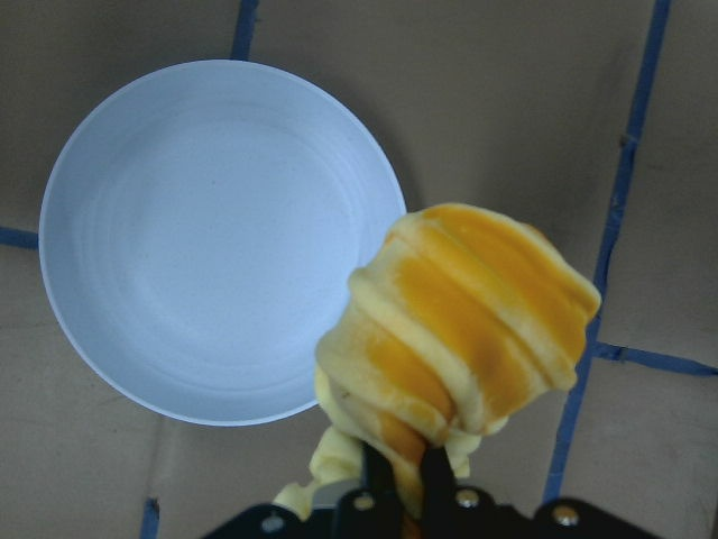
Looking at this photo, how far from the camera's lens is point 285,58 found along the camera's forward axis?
0.306 m

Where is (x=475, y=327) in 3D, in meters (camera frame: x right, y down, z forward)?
(0.030, 0.015, 0.137)

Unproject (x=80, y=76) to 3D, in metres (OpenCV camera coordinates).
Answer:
(-0.162, -0.111, 0.299)

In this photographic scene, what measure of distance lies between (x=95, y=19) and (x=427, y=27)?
19.2 centimetres

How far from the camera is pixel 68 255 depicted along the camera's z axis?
0.285 m

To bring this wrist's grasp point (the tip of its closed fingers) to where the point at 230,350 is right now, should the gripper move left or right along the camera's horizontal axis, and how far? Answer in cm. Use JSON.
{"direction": "left", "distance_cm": 9.0}

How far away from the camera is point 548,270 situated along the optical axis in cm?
14.2

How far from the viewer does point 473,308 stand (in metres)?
0.138

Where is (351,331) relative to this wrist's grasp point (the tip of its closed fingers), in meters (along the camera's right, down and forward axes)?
(-0.014, -0.040, -0.016)

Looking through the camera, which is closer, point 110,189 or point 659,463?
point 110,189

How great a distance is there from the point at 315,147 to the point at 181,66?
0.271ft

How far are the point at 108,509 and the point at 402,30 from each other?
1.117ft

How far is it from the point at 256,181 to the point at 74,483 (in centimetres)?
21.5

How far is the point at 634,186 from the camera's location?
0.326 m

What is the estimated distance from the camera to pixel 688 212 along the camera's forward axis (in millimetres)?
330

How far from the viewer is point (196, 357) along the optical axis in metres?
0.310

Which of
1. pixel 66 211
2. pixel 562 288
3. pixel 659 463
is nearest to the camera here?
pixel 562 288

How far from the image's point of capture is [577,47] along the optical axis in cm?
31.6

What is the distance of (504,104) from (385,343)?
22.8cm

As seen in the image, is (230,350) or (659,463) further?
(659,463)

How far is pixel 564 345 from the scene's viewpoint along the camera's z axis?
0.460 feet

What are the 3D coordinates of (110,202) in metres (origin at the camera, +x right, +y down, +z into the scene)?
(-0.143, -0.038, 0.297)

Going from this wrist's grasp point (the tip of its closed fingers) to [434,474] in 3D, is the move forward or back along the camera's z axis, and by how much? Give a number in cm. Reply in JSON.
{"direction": "back", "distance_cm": 3.2}

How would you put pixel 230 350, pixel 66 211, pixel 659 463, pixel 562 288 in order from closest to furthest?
pixel 562 288
pixel 66 211
pixel 230 350
pixel 659 463

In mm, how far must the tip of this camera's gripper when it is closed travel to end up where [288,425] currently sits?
178

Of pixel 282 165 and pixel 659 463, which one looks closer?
pixel 282 165
